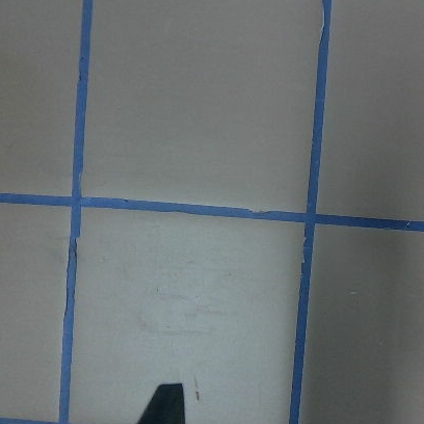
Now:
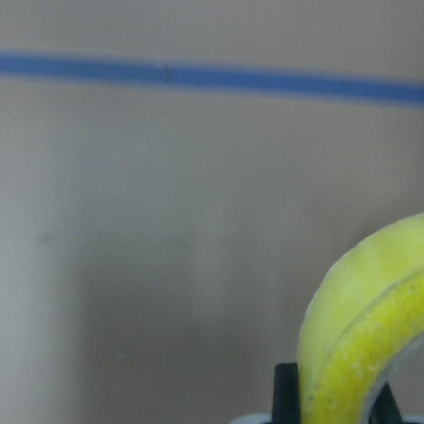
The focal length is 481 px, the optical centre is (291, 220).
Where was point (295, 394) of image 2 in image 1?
on the gripper
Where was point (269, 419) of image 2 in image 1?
on the gripper
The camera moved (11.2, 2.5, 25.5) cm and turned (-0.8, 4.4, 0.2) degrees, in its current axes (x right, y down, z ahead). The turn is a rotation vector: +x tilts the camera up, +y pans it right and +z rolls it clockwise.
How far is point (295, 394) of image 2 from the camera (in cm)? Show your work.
In image 1: it moves with the camera, so can't triangulate
Depth by eye ~ 13.9 cm
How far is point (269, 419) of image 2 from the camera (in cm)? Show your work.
In image 1: it moves with the camera, so can't triangulate
Depth by eye ~ 12.4 cm
